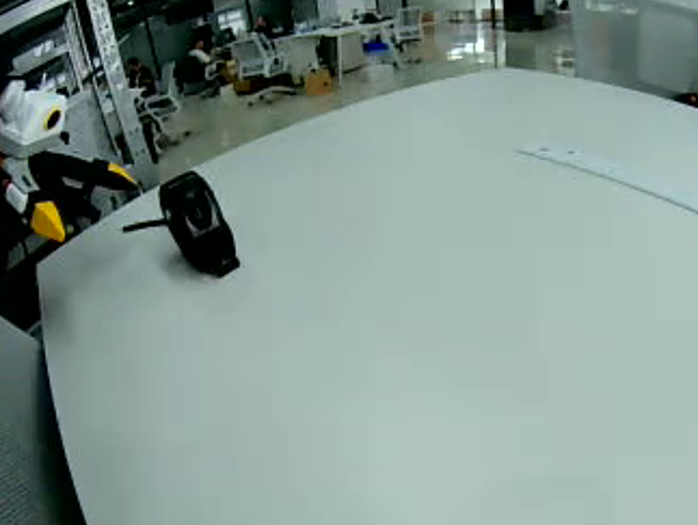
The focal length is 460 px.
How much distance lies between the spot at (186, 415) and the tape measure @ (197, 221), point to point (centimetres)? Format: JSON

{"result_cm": 20.4}

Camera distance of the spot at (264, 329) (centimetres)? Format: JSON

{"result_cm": 33.0}

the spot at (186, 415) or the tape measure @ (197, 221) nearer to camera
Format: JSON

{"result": "spot at (186, 415)"}

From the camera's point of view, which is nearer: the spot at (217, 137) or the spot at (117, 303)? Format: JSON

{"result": "spot at (117, 303)"}

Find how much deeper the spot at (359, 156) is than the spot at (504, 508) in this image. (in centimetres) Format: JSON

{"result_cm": 39.9}

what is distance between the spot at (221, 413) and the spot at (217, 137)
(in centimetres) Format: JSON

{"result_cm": 373.4}

